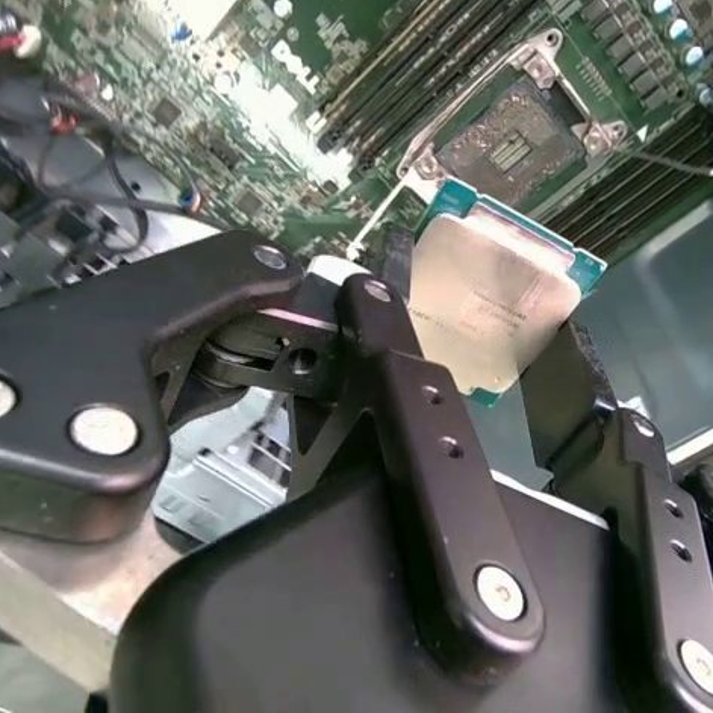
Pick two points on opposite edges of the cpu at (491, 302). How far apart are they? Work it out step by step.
True span: about 4.1 cm
Opposite edges: (410, 256), (551, 337)
Span in the image = sqrt((551 - 410)^2 + (337 - 256)^2) = 163 px
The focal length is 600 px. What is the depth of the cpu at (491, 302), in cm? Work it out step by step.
Distance from the camera = focal length * true span / span in the image = 600 * 4.1 / 163 = 15.1 cm
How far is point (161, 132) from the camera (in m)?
0.30
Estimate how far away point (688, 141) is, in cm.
30.1
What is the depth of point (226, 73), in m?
0.29
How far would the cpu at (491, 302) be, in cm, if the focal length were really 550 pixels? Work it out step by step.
Distance from the camera = focal length * true span / span in the image = 550 * 4.1 / 163 = 13.8 cm
